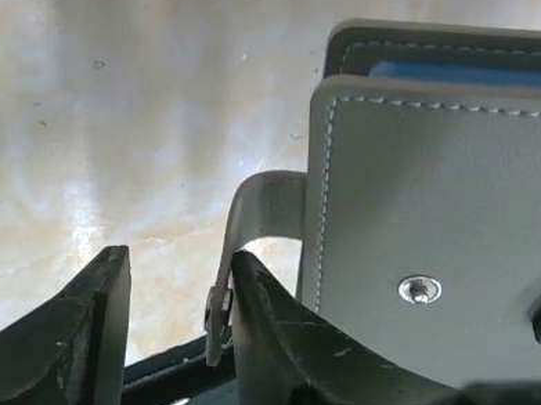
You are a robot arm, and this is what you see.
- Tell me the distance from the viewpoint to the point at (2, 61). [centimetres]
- 14.5 centimetres
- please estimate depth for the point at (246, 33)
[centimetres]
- 18.8 centimetres
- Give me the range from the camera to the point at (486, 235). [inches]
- 4.8 inches
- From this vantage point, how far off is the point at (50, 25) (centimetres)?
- 14.7 centimetres
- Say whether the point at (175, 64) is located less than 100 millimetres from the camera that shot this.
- no
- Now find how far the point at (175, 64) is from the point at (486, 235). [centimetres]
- 10.1 centimetres
